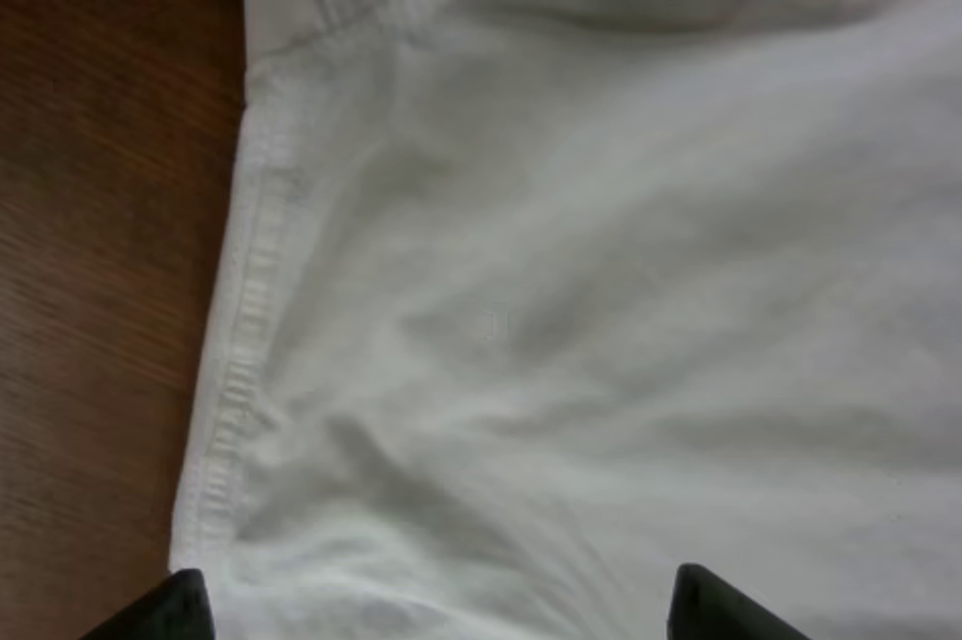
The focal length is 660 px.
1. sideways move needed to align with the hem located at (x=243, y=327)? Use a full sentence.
Centering the tool tip on the hem located at (x=243, y=327) calls for a sideways translation of 1.7 in to the left.
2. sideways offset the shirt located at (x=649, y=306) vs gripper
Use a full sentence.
Lining my fingers up with the shirt located at (x=649, y=306) takes a sideways move of 1.8 in to the right.
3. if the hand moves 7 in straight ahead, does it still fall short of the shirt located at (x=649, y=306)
no
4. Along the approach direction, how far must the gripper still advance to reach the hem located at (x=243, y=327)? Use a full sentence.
Along where the gripper points, the separation between its tips and the hem located at (x=243, y=327) is 2.6 in.
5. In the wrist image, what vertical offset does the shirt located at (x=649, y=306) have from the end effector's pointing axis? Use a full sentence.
The gripper's vertical error to the shirt located at (x=649, y=306), expressed in its own frame, is 0.8 in up.
